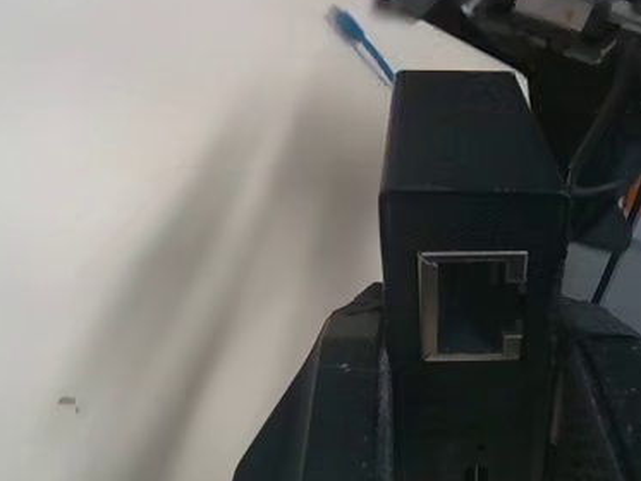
measured depth of the spot at [347, 466]: 6 cm
depth to the spot at [174, 426]: 19 cm
the spot at [112, 279] camera distance: 23 cm
the spot at [564, 222] distance from lens: 7 cm
the spot at [176, 320] depth estimate: 22 cm
distance camera to the spot at [447, 260]: 7 cm
